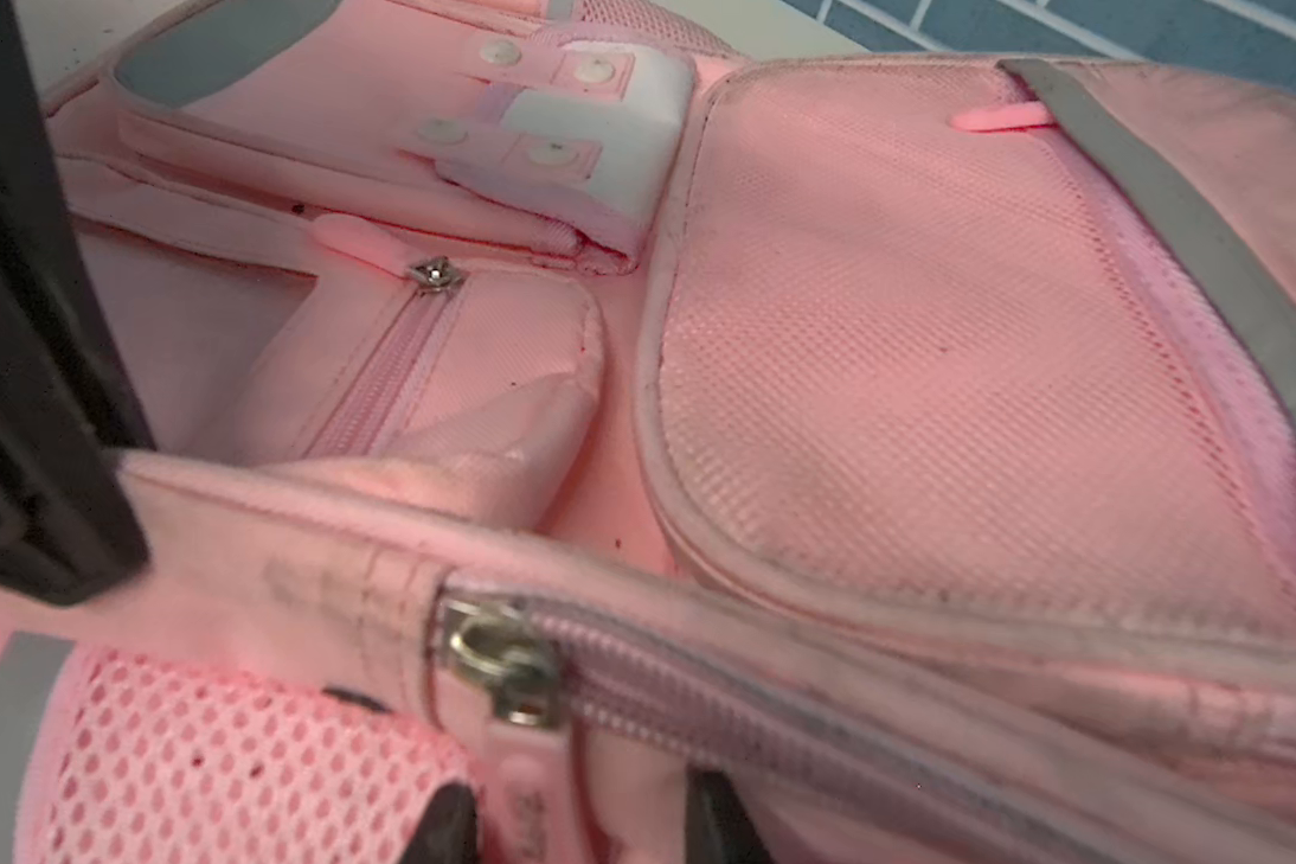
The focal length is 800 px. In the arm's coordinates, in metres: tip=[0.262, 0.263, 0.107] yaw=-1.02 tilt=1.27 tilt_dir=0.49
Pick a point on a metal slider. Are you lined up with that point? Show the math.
Metal slider: at (495, 663)
Where the gripper would land if lowered straight down: (562, 818)
Gap right in the picture ~ -0.011 m
Gap up in the picture ~ 0.009 m
Picture right, in the arm's axes = (cos(yaw), sin(yaw)) = (cos(-1.02), sin(-1.02)) = (0.523, -0.852)
Picture up, in the arm's axes = (-sin(yaw), cos(yaw)) = (0.852, 0.523)
Move = gap right * picture right + gap up * picture up = -0.011 * (0.523, -0.852) + 0.009 * (0.852, 0.523) = (0.002, 0.014) m
New position = tip + move = (0.262, 0.263) + (0.002, 0.014) = (0.264, 0.277) m
Distance to move = sqrt(0.002**2 + 0.014**2) = 0.014 m
Lined up (within 0.02 m)? 0.014 < 0.02, so yes
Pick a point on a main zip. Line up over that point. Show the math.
Main zip: at (718, 712)
Where the gripper would land if lowered straight down: (562, 818)
Gap right in the picture ~ 0.013 m
Gap up in the picture ~ 0.005 m
Picture right, in the arm's axes = (cos(yaw), sin(yaw)) = (cos(-1.02), sin(-1.02)) = (0.523, -0.852)
Picture up, in the arm's axes = (-sin(yaw), cos(yaw)) = (0.852, 0.523)
Move = gap right * picture right + gap up * picture up = 0.013 * (0.523, -0.852) + 0.005 * (0.852, 0.523) = (0.011, -0.008) m
New position = tip + move = (0.262, 0.263) + (0.011, -0.008) = (0.273, 0.255) m
Distance to move = sqrt(0.011**2 + (-0.008)**2) = 0.014 m
Lined up before the move (within 0.02 m)? 0.014 < 0.02, so yes
